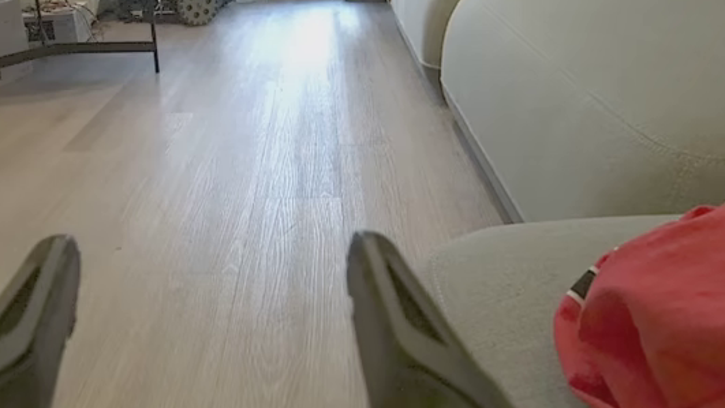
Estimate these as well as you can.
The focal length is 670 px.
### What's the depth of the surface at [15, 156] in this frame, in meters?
It's 1.576 meters away.

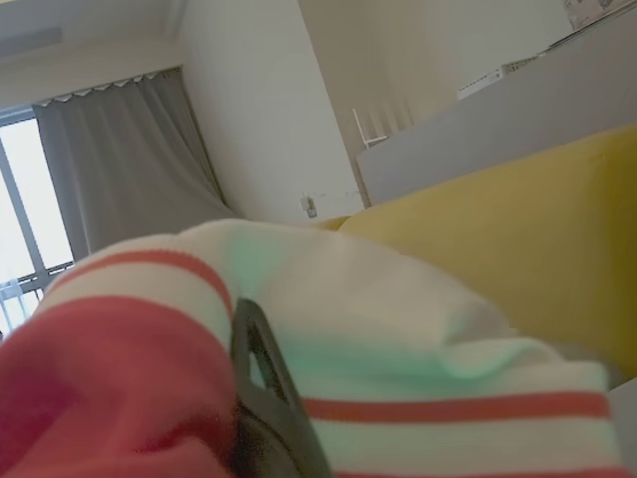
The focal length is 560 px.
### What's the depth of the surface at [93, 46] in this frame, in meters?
It's 3.604 meters away.

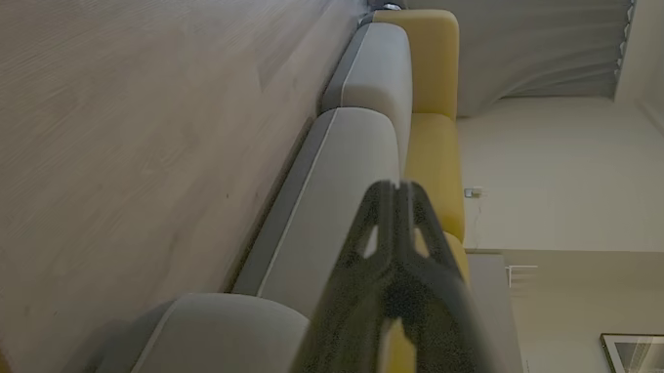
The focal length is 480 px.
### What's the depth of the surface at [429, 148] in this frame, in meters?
It's 2.579 meters away.

